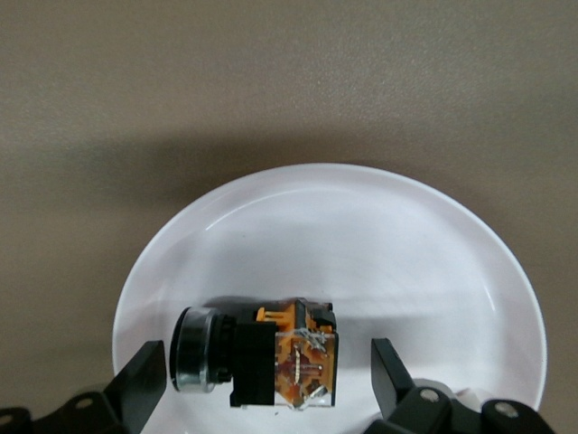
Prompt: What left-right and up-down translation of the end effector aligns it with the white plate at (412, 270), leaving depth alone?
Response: It needs 6.4 centimeters right and 3.8 centimeters up.

